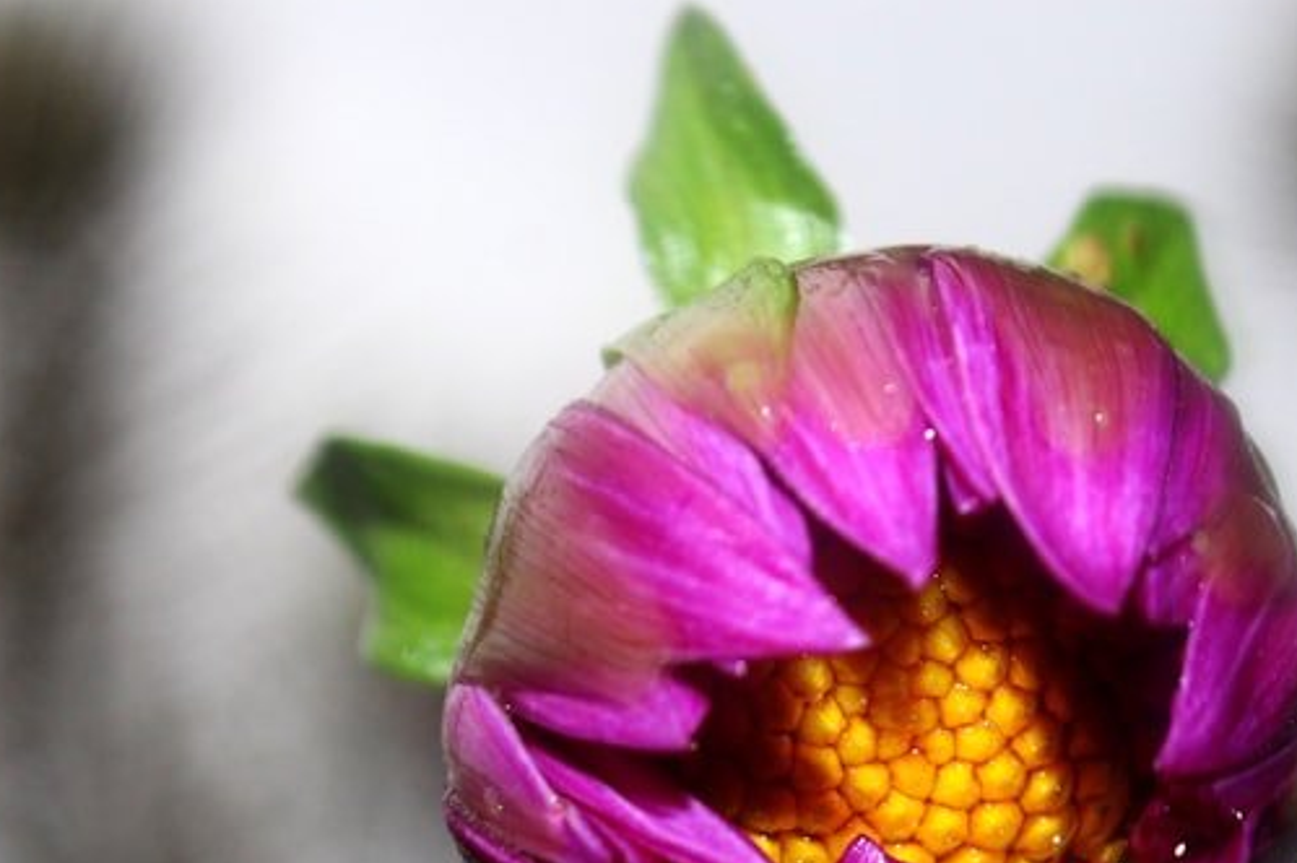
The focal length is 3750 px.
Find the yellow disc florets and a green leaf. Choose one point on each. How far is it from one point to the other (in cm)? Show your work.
Yellow disc florets: pixel (918, 752), depth ≈ 12.2 cm
Green leaf: pixel (721, 172), depth ≈ 14.2 cm
Gap across the image ≈ 2.3 cm
Depth gap = 14.2 - 12.2 = 2.0 cm
Distance = √(gap across the image² + depth gap²) = √(2.3² + 2.0²) = 3.0 cm
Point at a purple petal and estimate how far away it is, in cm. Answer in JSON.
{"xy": [635, 580], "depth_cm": 12.1}
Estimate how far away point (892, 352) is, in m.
0.123
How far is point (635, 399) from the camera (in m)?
0.124
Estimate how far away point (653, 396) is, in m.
0.124
